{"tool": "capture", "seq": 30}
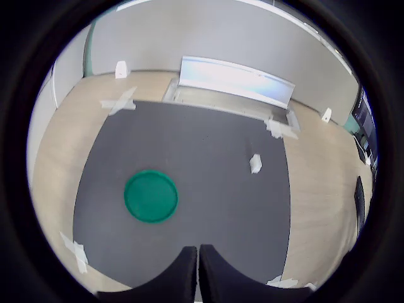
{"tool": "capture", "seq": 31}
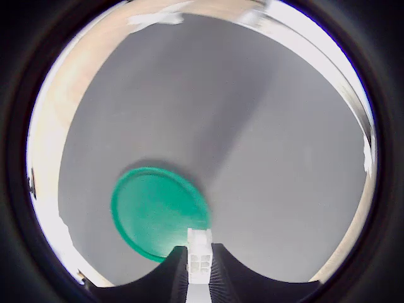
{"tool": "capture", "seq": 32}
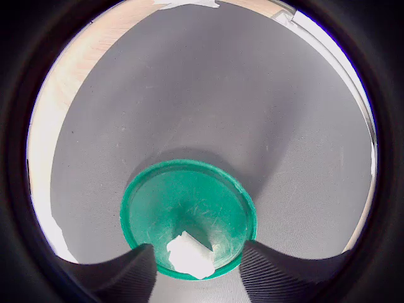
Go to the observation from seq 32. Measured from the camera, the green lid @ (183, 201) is 100 mm away.
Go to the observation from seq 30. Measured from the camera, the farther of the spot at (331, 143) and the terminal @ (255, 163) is the spot at (331, 143).
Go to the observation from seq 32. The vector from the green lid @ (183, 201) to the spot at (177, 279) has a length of 72 mm.
